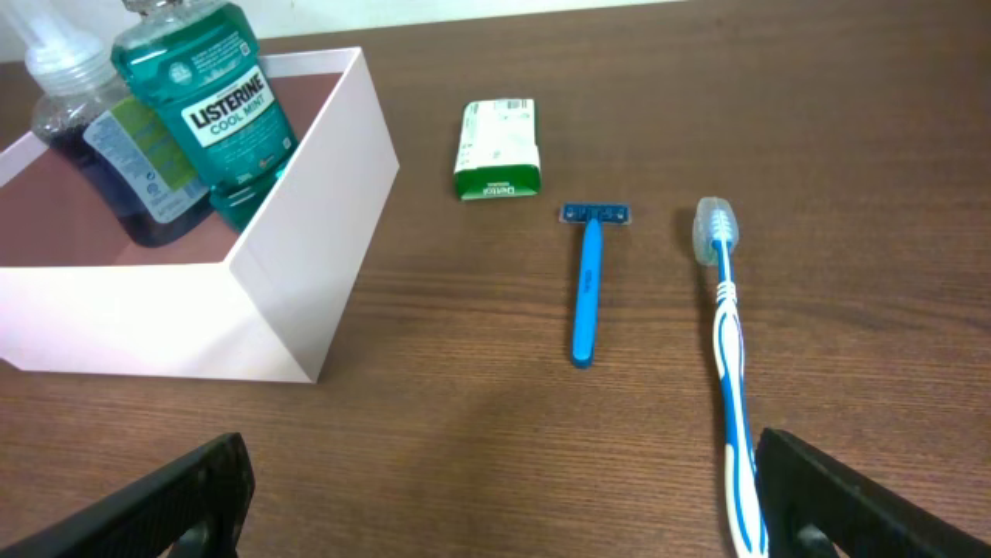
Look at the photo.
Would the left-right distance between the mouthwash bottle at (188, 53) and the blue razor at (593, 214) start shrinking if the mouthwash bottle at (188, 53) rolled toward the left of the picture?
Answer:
no
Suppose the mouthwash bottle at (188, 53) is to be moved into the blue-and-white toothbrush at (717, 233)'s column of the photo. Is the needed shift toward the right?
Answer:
yes
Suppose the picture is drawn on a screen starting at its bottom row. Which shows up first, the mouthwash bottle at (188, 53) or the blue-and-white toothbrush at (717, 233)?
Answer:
the blue-and-white toothbrush
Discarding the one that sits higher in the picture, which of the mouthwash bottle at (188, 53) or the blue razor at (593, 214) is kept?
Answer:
the blue razor
